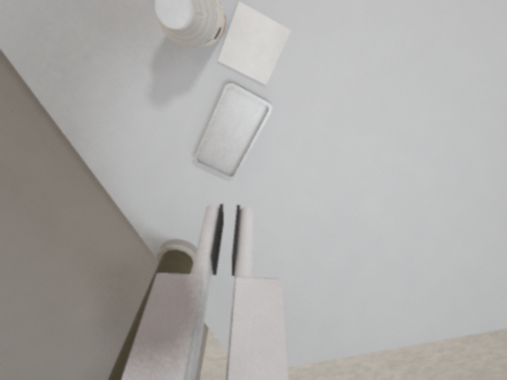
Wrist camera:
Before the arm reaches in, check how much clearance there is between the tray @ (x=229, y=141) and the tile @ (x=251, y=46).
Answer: about 1.7 cm
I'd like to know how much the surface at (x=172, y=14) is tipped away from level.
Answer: about 0 degrees
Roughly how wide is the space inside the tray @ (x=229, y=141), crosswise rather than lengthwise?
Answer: about 7.0 cm
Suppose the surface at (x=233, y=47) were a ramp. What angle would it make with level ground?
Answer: about 0 degrees
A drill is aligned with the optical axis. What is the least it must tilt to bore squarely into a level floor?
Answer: about 30 degrees
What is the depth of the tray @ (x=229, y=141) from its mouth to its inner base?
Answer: about 1.0 cm
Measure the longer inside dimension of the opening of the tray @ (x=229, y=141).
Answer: about 13.9 cm
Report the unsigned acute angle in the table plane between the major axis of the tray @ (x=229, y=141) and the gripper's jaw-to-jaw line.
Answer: about 65 degrees
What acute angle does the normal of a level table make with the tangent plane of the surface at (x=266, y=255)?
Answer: about 90 degrees
